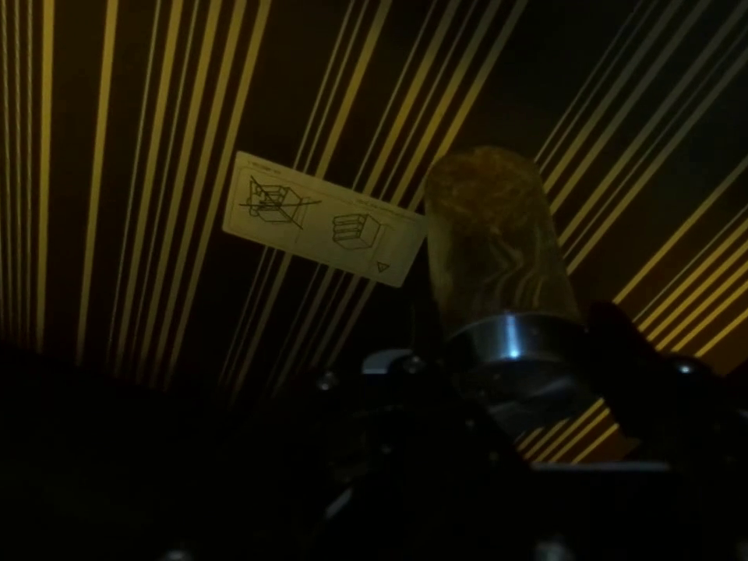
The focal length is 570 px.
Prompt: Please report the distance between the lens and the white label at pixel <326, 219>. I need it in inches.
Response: 11.5 in

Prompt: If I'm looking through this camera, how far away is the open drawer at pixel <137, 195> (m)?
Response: 0.290 m

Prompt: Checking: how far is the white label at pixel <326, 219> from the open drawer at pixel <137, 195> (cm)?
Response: 9.6 cm

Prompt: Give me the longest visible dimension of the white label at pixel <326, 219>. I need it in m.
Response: 0.100 m

